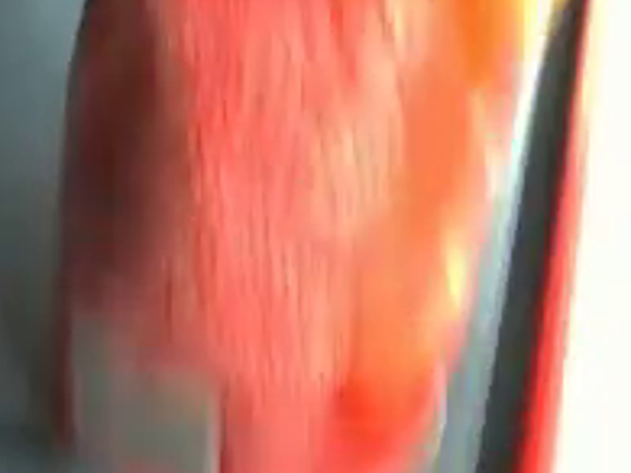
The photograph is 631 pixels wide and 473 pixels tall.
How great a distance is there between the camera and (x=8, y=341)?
19.5cm

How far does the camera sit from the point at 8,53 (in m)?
0.241

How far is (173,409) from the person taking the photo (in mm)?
149

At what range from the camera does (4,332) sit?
196mm
